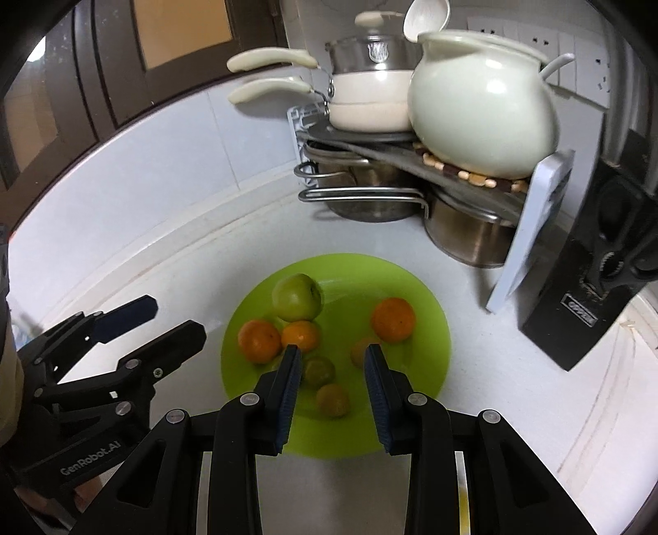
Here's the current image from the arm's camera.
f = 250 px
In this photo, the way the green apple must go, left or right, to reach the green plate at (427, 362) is right.
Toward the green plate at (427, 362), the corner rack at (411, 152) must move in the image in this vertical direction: down.
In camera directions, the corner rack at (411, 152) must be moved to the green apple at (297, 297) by 118 millimeters left, 155 millimeters down and 5 millimeters back.
